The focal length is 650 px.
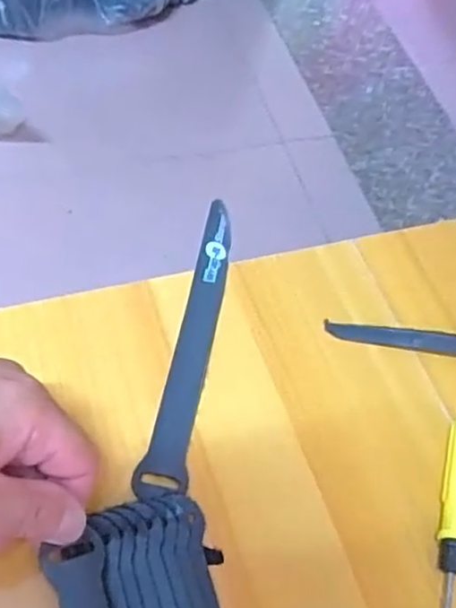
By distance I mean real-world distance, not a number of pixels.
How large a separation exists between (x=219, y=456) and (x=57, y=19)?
1182mm

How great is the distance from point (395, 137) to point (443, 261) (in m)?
0.911

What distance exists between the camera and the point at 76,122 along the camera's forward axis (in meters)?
1.188

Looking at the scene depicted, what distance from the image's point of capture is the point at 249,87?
131.8cm

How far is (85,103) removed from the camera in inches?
48.32

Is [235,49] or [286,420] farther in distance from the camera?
[235,49]

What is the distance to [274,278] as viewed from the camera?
1.279 feet

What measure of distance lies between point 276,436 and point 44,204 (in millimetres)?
877

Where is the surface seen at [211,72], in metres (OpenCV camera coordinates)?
(-0.034, -0.447, 1.322)

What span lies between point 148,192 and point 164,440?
2.842 feet

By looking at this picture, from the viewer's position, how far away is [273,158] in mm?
1208

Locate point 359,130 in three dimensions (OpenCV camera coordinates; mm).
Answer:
(243, -319, 1271)

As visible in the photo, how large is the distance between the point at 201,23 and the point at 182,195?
43.9 centimetres

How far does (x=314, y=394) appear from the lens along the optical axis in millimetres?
357

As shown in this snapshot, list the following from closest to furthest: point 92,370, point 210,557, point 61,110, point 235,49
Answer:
point 210,557 < point 92,370 < point 61,110 < point 235,49

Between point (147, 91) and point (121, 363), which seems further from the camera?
point (147, 91)

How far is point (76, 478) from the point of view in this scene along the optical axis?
278 millimetres

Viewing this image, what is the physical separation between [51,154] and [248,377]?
2.941 feet

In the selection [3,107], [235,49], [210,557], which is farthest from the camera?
[235,49]

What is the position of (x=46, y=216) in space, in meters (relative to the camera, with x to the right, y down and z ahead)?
(-0.308, -0.146, 1.106)

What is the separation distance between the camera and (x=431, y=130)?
128.2 cm

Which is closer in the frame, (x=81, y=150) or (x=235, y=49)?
(x=81, y=150)

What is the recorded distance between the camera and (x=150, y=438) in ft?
1.055
